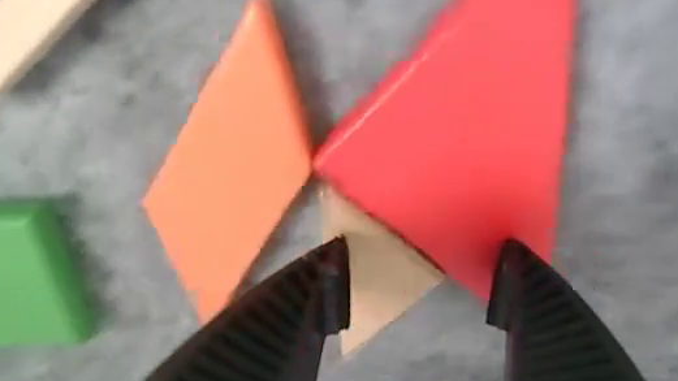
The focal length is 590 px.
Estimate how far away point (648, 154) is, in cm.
11.3
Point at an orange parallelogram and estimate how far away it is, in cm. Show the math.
Location: (229, 165)
Endpoints: (181, 131), (298, 194)
Size in pixels = sqrt((298 - 181)**2 + (194 - 131)**2) = 133 px
Real size ~ 2.6 cm
Depth = focal length * real size / size in pixels = 590 * 2.6 / 133 = 11.5 cm
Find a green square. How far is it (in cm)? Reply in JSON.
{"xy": [14, 275], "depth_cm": 12.8}
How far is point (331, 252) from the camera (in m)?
0.119
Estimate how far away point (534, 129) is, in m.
0.114
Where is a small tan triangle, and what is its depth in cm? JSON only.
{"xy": [376, 282], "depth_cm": 13.4}
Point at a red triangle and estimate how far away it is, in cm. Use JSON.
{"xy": [470, 121], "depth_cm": 11.4}
